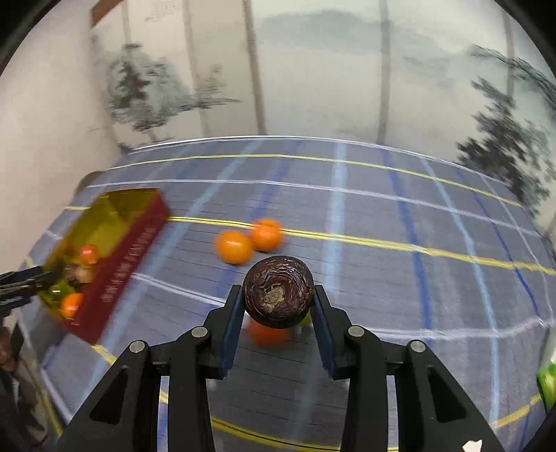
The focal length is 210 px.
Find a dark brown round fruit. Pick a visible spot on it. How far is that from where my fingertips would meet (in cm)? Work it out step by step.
Where the fingertips would meet: at (278, 294), depth ~ 12.9 cm
Dark brown round fruit: at (278, 288), depth ~ 10.2 cm
Forward = object depth - fingertip depth = 10.2 - 12.9 = -2.7 cm
Right of the fingertips ~ 0.0 cm
Down from the fingertips ~ -1.1 cm
Total distance = sqrt(forward**2 + right**2 + down**2) = sqrt((-2.7)**2 + 0.0**2 + (-1.1)**2) = 2.9 cm
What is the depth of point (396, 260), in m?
0.211
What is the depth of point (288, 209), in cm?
28.9
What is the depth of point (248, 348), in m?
0.162
